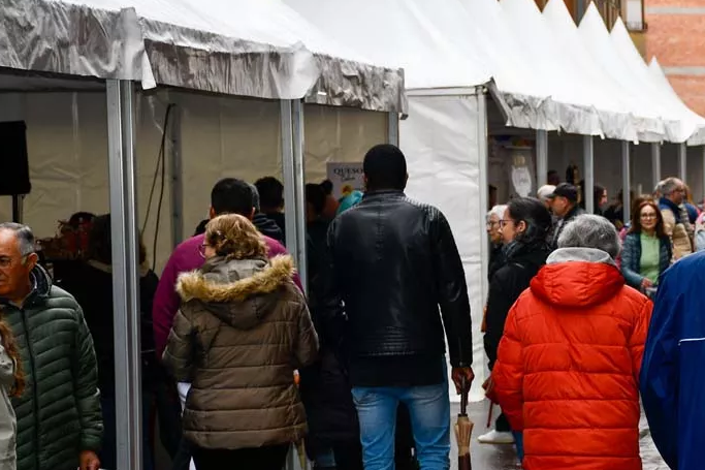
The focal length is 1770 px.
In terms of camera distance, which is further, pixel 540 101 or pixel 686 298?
pixel 540 101

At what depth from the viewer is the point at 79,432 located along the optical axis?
6994 mm

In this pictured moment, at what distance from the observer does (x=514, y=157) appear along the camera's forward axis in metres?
20.2

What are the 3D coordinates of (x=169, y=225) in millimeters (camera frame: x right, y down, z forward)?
(-1298, -67, 12679)

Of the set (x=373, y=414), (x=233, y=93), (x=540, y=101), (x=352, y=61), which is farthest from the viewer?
(x=540, y=101)

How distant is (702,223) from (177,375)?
8.65 metres

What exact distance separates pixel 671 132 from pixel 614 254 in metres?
19.4

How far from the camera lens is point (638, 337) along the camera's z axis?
677 centimetres

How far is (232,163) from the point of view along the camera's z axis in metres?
13.3

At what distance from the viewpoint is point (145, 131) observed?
12.3 metres

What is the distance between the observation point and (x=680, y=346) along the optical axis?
4751mm

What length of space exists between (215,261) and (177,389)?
2301mm

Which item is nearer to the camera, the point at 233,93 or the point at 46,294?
the point at 46,294

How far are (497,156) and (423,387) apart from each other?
1384cm

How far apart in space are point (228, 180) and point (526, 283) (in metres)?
1.91

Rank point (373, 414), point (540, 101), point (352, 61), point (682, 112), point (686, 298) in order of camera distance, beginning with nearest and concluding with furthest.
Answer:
point (686, 298)
point (373, 414)
point (352, 61)
point (540, 101)
point (682, 112)

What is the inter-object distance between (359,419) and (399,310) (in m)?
0.56

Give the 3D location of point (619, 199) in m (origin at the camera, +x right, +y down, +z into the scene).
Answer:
(4.21, -0.55, 27.67)

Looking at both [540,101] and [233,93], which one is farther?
[540,101]

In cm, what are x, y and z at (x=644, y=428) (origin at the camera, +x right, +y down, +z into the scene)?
(221, 146, 1330)

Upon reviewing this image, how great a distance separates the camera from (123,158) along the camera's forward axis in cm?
840

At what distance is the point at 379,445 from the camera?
7.98m

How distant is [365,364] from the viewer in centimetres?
794
